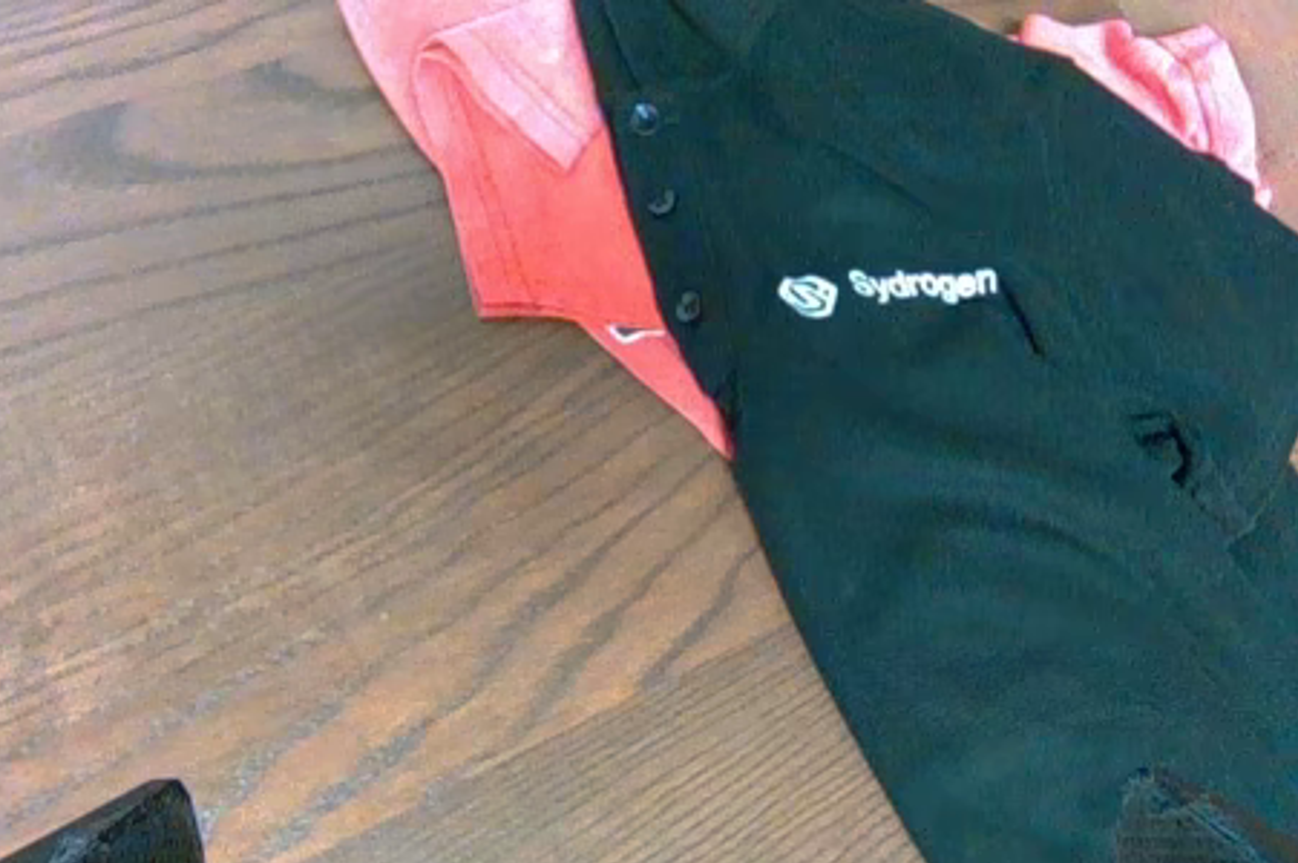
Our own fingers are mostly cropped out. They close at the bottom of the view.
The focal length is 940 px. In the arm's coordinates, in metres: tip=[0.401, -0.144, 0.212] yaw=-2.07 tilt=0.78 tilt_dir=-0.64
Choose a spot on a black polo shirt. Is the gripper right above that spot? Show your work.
Black polo shirt: pixel (1017, 340)
Where the gripper would land: (551, 849)
Gap right in the image ≈ 0.168 m
Gap up in the image ≈ 0.185 m
Image right, in the arm's axes = (cos(yaw), sin(yaw)) = (cos(-2.07), sin(-2.07)) = (-0.479, -0.878)
Image up, in the arm's axes = (-sin(yaw), cos(yaw)) = (0.878, -0.479)
Move = gap right · image right + gap up · image up = 0.168 · (-0.479, -0.878) + 0.185 · (0.878, -0.479) = (0.082, -0.236) m
Target = tip + move = (0.401, -0.144) + (0.082, -0.236) = (0.483, -0.380) m
Distance to move = √(0.082² + (-0.236)²) = 0.250 m
Lined up (within 0.02 m)? 0.250 ≥ 0.02, so no
